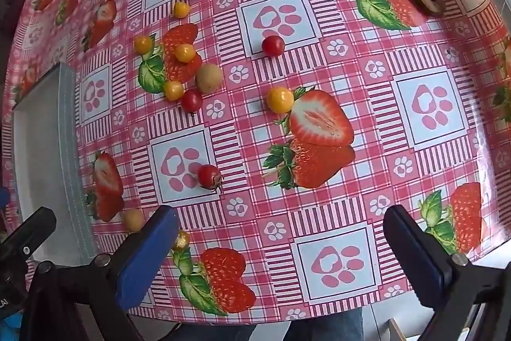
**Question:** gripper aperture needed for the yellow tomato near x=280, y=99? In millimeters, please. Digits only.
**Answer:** 23

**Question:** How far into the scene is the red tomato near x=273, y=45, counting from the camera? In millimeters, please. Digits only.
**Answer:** 213

